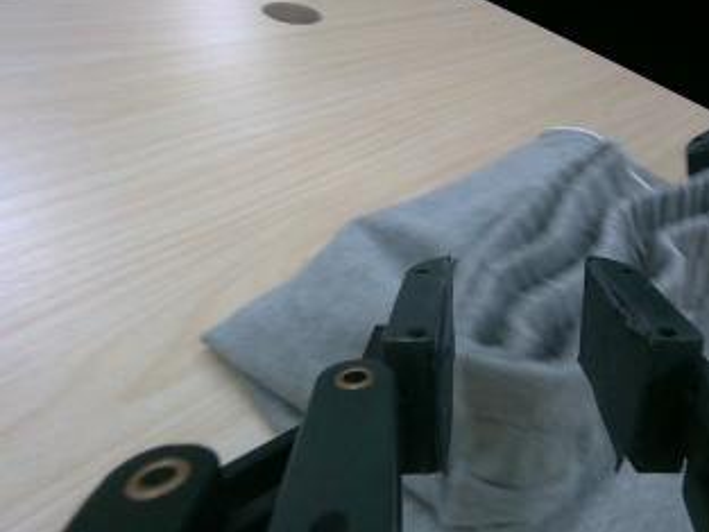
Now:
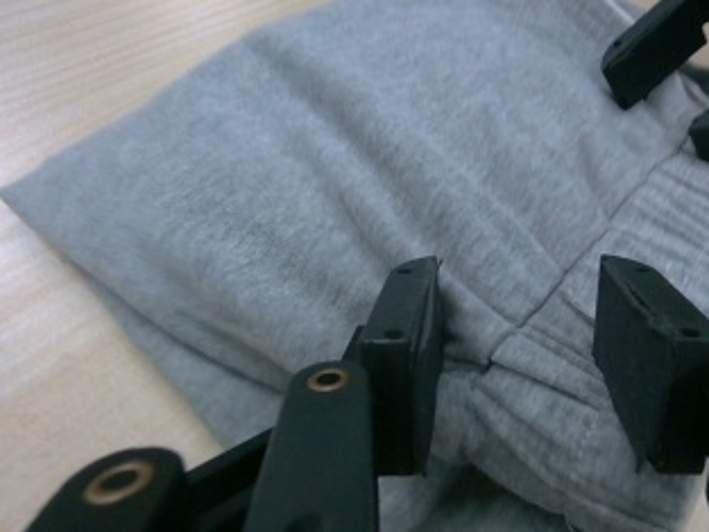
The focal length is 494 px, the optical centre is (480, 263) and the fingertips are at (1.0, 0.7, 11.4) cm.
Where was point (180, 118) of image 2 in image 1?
[335, 270]
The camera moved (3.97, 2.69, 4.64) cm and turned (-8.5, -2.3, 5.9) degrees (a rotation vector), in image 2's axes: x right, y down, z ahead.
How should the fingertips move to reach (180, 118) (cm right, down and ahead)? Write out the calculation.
Match in image 1: (335, 270)
Lens distortion: small
Without the rotation = (335, 270) rotated by (8.5, 2.3, -5.9) degrees = (353, 211)
Shift in x = 353 - 180 = 173 px
Pixels from centre = 353 - 480 = -127 px
Depth = (focal length × move right - pixels from centre × move ahead) / shift = (494 × 3.97 - (-127) × 4.64) / 173 = (1961.18 - (-589.28)) / 173 = 2550.46 / 173 = 14.7 cm
Right of the camera = (x - centre x) × depth / focal length = (180 - 480) × 14.7 / 494 = -8.9 cm
Down from the camera = (y - centre y) × depth / focal length = (118 - 263) × 14.7 / 494 = -4.3 cm
From the fingertips = (right, down, depth) - fingertips = (-8.9, -4.3, 14.7) - (1.0, 0.7, 11.4) = (-9.9, -5.0, 3.3) cm
Would the fingertips close on that exact spot? no
